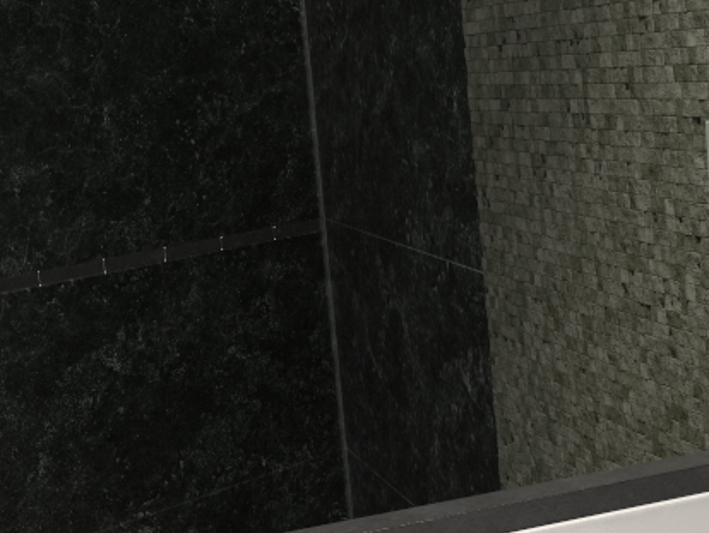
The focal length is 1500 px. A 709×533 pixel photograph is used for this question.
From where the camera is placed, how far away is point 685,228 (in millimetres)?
1784

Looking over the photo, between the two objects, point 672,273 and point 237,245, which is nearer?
point 672,273

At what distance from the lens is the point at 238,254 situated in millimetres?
3333

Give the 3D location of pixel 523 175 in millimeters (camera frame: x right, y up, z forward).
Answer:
(258, 139, 2268)

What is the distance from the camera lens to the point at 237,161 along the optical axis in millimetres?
3317

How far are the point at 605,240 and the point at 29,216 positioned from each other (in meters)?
1.37

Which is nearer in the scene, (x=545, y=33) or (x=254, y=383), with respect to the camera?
(x=545, y=33)

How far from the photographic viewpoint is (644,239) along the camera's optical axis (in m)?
1.90

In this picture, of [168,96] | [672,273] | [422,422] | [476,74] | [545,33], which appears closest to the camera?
[672,273]

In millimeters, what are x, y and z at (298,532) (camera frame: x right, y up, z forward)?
(-48, -235, 1339)

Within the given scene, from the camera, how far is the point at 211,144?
327cm

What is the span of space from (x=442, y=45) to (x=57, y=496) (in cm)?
122

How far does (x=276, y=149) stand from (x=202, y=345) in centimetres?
47

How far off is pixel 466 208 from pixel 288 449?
110 centimetres

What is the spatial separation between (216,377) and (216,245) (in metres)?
0.29

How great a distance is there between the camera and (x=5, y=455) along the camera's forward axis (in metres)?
2.98

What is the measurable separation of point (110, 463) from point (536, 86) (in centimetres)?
140

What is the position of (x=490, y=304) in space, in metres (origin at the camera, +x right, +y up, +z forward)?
(0.23, -0.06, 2.48)

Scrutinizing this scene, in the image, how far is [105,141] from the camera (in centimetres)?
309

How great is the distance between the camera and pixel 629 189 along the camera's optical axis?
193 centimetres

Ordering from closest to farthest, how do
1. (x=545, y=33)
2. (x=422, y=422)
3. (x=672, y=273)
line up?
(x=672, y=273) < (x=545, y=33) < (x=422, y=422)

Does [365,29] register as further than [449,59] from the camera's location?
Yes

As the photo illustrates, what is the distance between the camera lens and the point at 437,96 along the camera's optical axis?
261 centimetres
